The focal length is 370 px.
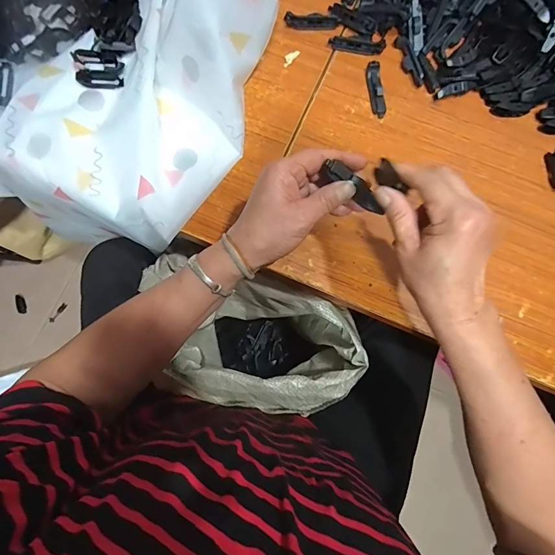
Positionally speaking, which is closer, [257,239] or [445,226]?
[445,226]

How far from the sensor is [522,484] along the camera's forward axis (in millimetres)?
276

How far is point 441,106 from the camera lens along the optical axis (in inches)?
19.43

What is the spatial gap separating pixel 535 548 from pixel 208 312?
0.31 metres

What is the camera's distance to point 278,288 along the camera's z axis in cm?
53.3

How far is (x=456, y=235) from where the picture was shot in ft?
0.86

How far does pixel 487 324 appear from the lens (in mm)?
286

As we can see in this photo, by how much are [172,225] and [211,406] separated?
0.23 meters

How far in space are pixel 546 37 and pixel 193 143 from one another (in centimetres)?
47.2

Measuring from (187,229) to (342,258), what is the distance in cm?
19.1

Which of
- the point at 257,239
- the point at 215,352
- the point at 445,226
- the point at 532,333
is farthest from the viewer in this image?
the point at 215,352

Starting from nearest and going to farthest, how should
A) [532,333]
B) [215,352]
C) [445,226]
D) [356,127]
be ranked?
1. [445,226]
2. [532,333]
3. [356,127]
4. [215,352]

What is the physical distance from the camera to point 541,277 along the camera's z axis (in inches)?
17.45

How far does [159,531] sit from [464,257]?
27.3 centimetres

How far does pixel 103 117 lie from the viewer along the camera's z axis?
48.0 cm

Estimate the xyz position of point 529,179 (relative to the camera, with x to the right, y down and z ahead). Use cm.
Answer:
(32.0, -12.4, 46.7)

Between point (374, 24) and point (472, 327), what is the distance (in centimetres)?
43.4

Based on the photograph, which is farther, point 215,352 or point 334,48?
point 215,352

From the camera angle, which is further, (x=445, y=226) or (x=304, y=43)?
(x=304, y=43)

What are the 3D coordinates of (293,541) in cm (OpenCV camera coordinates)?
(1.0, 17.1, 23.9)

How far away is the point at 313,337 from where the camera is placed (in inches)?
24.19

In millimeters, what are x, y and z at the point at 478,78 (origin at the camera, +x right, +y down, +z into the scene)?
(264, -262, 483)

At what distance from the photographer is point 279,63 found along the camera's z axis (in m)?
0.50
